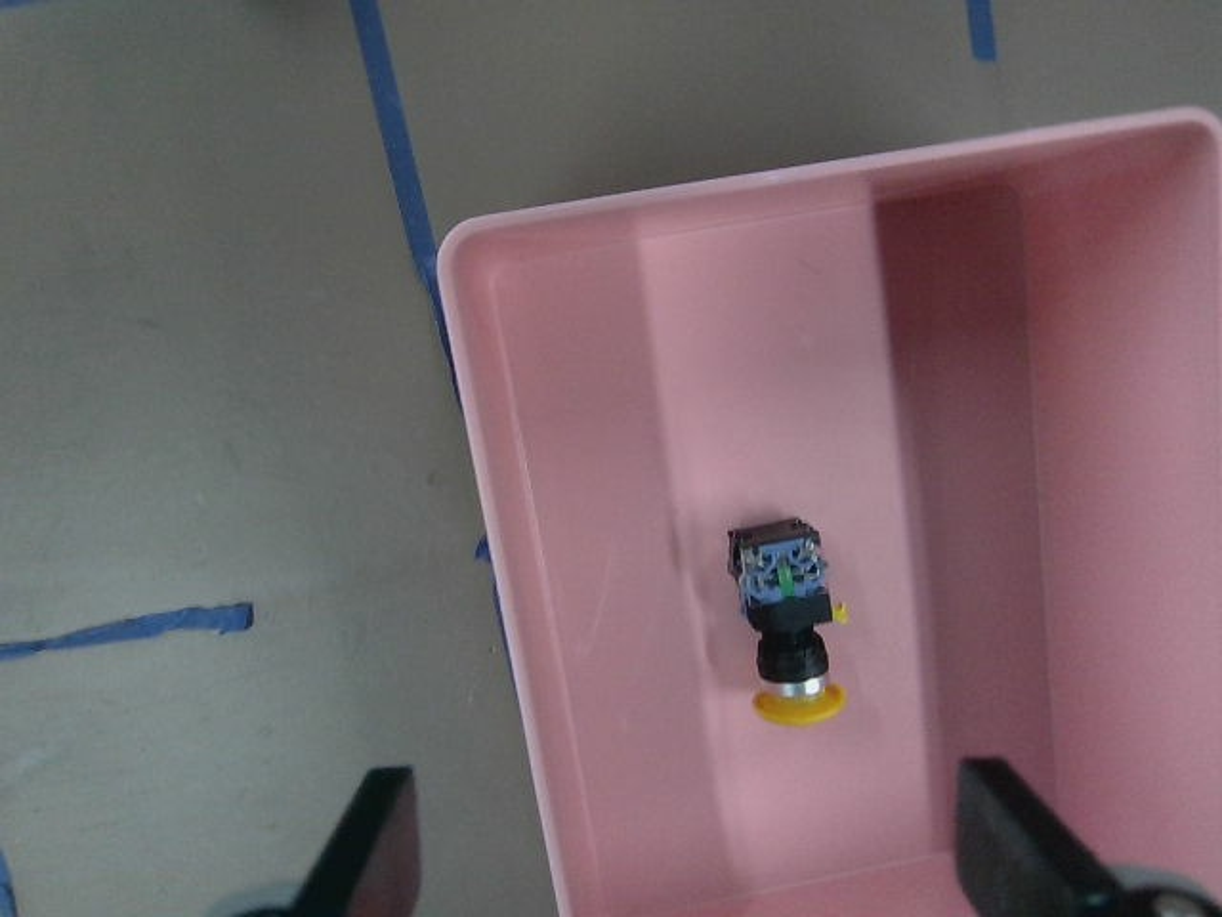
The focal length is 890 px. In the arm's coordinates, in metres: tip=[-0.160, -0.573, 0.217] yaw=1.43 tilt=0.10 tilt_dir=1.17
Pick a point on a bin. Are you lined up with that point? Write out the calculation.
Bin: at (499, 535)
Where the gripper would land: (596, 534)
Error right in the image ~ -0.035 m
Error up in the image ~ 0.021 m
Image right, in the arm's axes = (cos(yaw), sin(yaw)) = (cos(1.43), sin(1.43)) = (0.140, 0.990)
Image up, in the arm's axes = (-sin(yaw), cos(yaw)) = (-0.990, 0.140)
Move = error right * image right + error up * image up = -0.035 * (0.140, 0.990) + 0.021 * (-0.990, 0.140) = (-0.026, -0.032) m
Target = tip + move = (-0.160, -0.573) + (-0.026, -0.032) = (-0.186, -0.605) m
Distance to move = sqrt((-0.026)**2 + (-0.032)**2) = 0.041 m
Lined up (within 0.02 m)? 0.041 >= 0.02, so no
